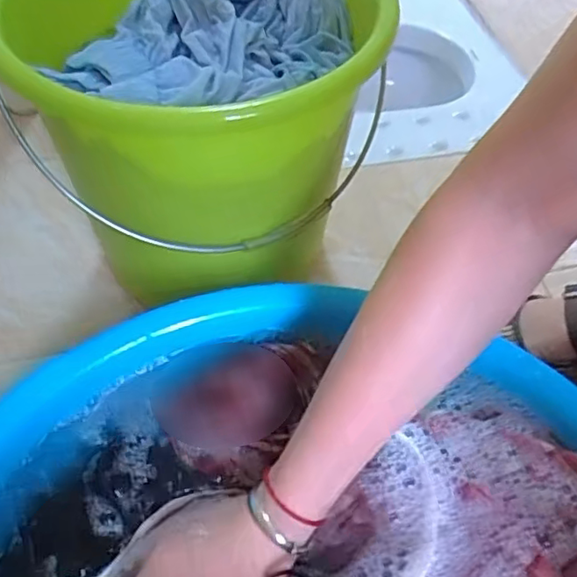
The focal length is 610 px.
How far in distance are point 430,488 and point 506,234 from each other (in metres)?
0.186

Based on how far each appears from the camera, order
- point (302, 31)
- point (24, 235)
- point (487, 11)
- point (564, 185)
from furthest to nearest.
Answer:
point (487, 11) > point (24, 235) > point (302, 31) > point (564, 185)

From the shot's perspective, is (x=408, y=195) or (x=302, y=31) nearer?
(x=302, y=31)

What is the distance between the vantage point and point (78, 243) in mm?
695

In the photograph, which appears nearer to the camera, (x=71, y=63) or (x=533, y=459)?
(x=533, y=459)

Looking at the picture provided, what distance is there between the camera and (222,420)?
425 mm

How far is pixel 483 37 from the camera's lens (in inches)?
37.70

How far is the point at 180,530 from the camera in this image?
38.2 centimetres

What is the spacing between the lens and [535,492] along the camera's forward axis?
1.306 feet

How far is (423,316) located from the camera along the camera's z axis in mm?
325

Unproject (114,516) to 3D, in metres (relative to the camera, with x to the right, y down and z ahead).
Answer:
(-0.110, 0.144, 0.390)

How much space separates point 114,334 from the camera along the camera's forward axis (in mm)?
432

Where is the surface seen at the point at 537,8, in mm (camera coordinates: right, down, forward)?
(414, -465, 991)

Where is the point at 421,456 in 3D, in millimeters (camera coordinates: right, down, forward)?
(89, 112, 414)

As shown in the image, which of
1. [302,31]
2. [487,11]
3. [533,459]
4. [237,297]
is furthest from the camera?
[487,11]

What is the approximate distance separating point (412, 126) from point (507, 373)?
0.511 meters

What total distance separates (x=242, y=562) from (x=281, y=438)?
8.3 centimetres

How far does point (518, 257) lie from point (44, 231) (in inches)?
22.11

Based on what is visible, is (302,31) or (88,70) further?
(302,31)

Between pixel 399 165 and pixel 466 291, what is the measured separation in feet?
1.654

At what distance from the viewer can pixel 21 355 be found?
61.3cm

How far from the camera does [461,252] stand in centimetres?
31.1
